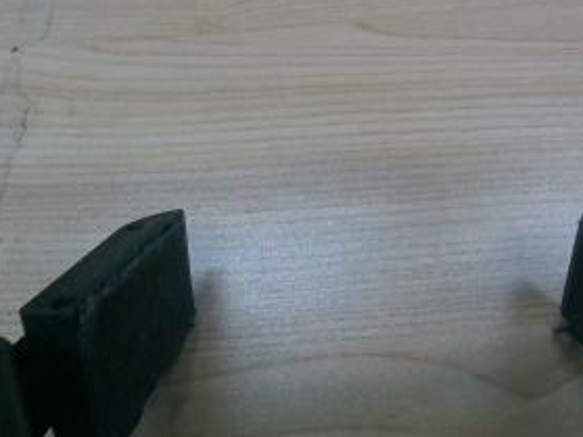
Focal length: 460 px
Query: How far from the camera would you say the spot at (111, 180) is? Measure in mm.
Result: Estimated at 153 mm.
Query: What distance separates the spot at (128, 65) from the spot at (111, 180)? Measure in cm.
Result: Straight line: 4.7 cm.
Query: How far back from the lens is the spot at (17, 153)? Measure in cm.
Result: Maybe 15.9 cm.
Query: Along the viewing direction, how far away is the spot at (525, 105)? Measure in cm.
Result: Maybe 15.5 cm.
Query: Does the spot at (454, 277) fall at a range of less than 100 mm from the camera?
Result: No
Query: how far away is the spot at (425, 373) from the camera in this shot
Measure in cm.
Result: Its depth is about 12.4 cm.
